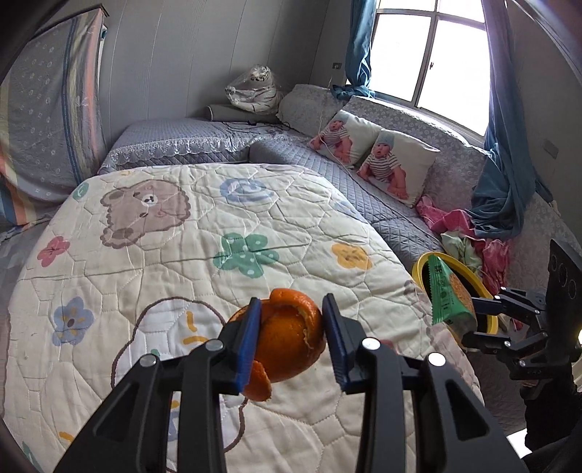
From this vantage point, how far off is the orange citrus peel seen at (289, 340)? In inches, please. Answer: Its depth is about 4.0 inches.
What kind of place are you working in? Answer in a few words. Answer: A bedroom, over a bed
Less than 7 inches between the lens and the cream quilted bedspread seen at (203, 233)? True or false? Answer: false
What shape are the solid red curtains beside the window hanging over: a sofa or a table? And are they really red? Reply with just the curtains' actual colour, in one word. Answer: Blue
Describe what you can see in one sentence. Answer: My dark gripper fingers are around a crumpled orange object above a pale quilted bedspread with flower and bear patterns, with cushions by a window behind it and another robot arm holding something over a yellow-rimmed container on the right.
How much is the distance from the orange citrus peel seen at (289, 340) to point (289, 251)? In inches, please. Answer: I get 9.7 inches.
